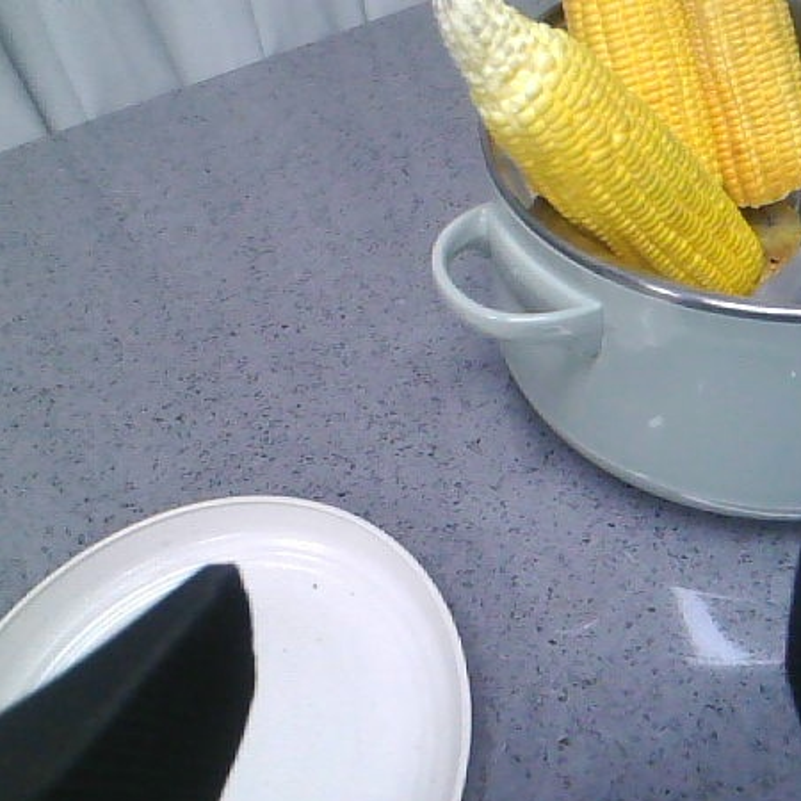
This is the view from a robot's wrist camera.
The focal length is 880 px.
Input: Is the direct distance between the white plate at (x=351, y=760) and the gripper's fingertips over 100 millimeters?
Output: Yes
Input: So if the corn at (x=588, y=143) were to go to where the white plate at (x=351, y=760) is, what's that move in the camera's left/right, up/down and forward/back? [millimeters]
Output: Left 83 millimeters, down 214 millimeters and forward 32 millimeters
